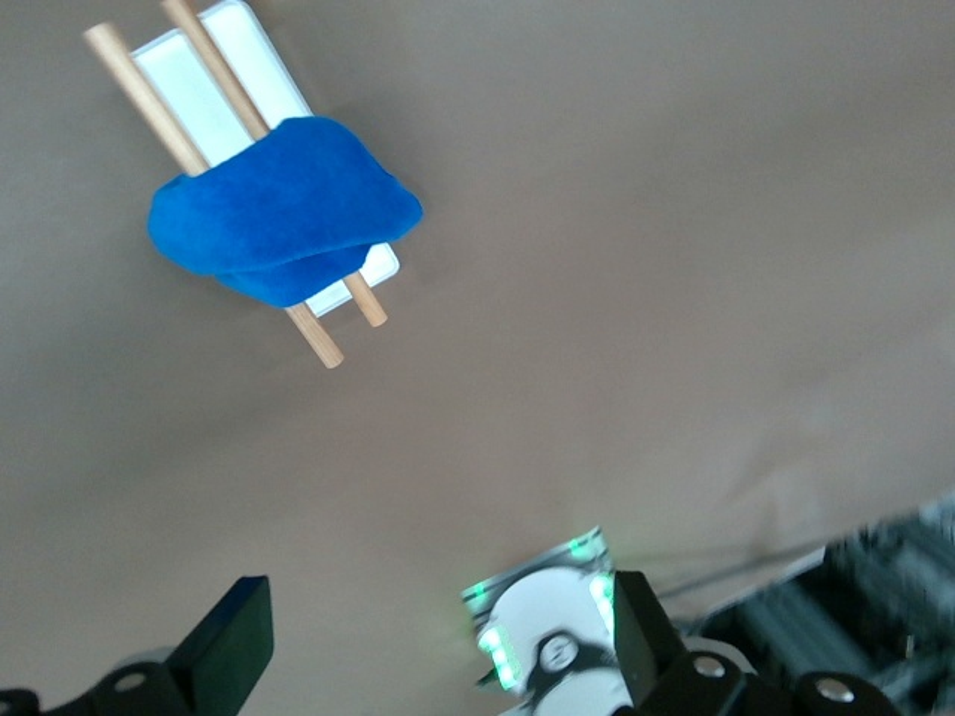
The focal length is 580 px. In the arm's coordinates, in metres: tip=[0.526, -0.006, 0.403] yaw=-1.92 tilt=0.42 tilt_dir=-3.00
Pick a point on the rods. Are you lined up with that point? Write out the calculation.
Rods: at (136, 82)
Going straight down, the gripper lands at: (376, 246)
Gap right in the image ≈ -0.126 m
Gap up in the image ≈ 0.133 m
Image right, in the arm's axes = (cos(yaw), sin(yaw)) = (cos(-1.92), sin(-1.92)) = (-0.342, -0.940)
Image up, in the arm's axes = (-sin(yaw), cos(yaw)) = (0.940, -0.342)
Move = gap right × image right + gap up × image up = -0.126 × (-0.342, -0.940) + 0.133 × (0.940, -0.342) = (0.168, 0.073) m
New position = tip + move = (0.526, -0.006) + (0.168, 0.073) = (0.694, 0.067) m
Length of the move = √(0.168² + 0.073²) = 0.183 m
Lined up (within 0.02 m)? 0.183 ≥ 0.02, so no
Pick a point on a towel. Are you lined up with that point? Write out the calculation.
Towel: at (284, 215)
Going straight down, the gripper lands at: (376, 246)
Gap right in the image ≈ -0.059 m
Gap up in the image ≈ 0.055 m
Image right, in the arm's axes = (cos(yaw), sin(yaw)) = (cos(-1.92), sin(-1.92)) = (-0.342, -0.940)
Image up, in the arm's axes = (-sin(yaw), cos(yaw)) = (0.940, -0.342)
Move = gap right × image right + gap up × image up = -0.059 × (-0.342, -0.940) + 0.055 × (0.940, -0.342) = (0.072, 0.037) m
New position = tip + move = (0.526, -0.006) + (0.072, 0.037) = (0.598, 0.031) m
Length of the move = √(0.072² + 0.037²) = 0.081 m
Lined up (within 0.02 m)? 0.081 ≥ 0.02, so no
